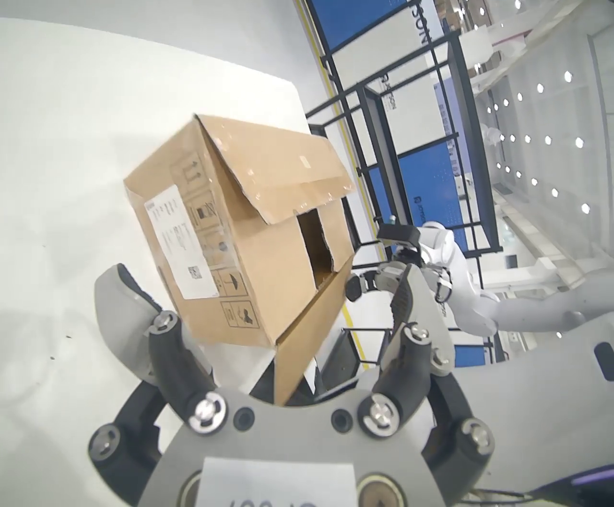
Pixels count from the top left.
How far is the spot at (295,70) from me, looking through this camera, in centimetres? 206.5 cm.
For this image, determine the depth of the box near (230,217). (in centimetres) 21.0 cm.
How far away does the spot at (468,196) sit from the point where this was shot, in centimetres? 257.8 cm.
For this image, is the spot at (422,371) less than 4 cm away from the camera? Nope.
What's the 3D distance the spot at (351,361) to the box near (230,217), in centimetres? 204.2 cm.
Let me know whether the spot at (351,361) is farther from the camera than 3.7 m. Nope.
